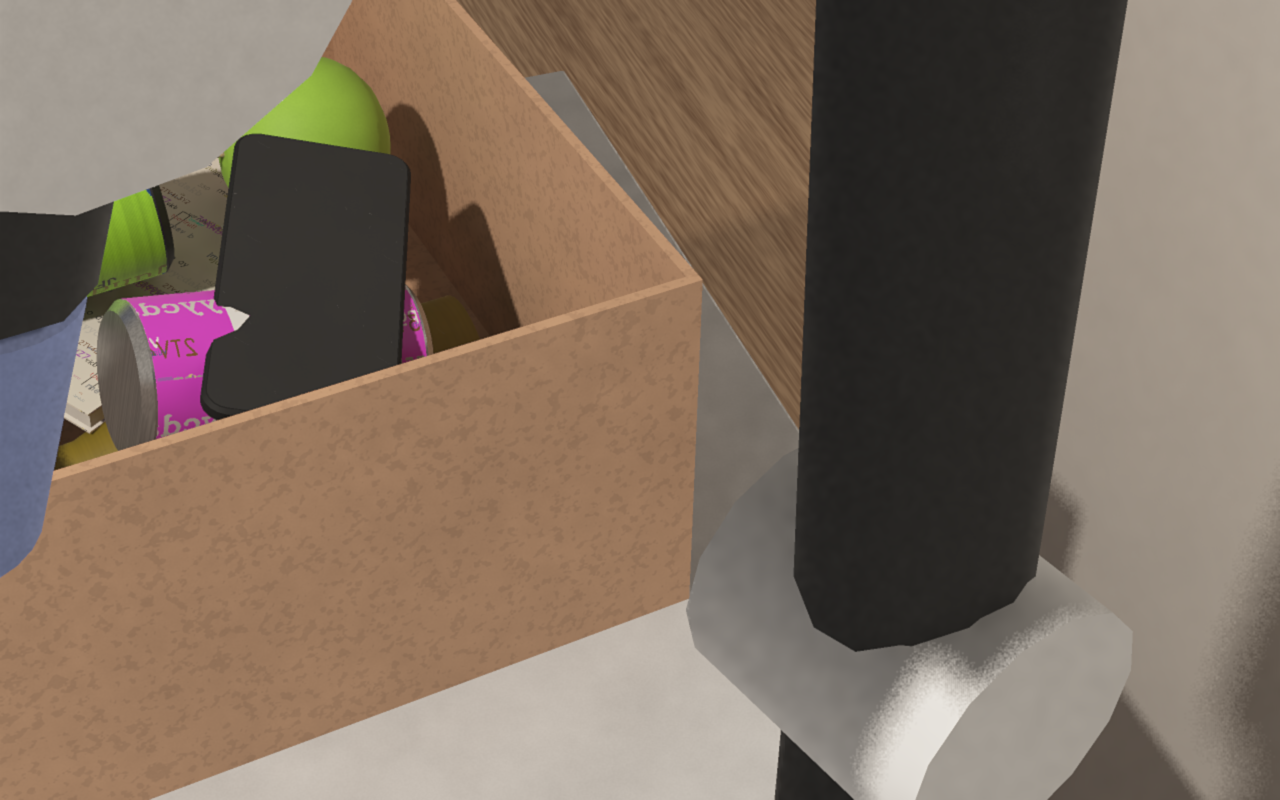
The camera depth at the phone at (307,271) is 31.8 inches.
Looking through the camera, pixel (436,118) is about 37.5 inches away.
A string stretched from pixel (436,118) to pixel (653,786) would measure 13.7 inches.
